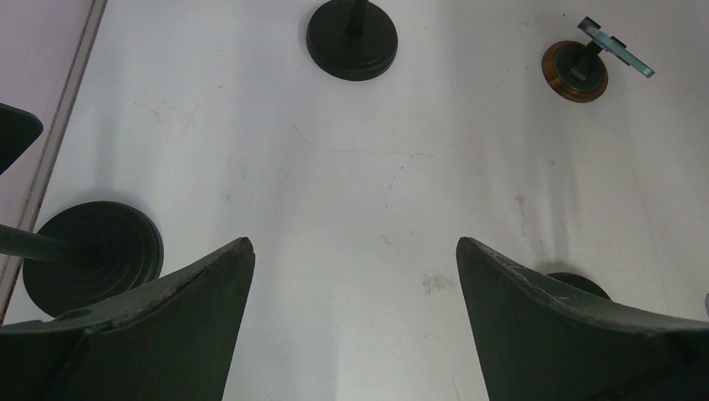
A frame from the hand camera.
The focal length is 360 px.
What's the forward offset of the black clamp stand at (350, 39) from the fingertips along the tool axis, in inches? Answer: 13.5 in
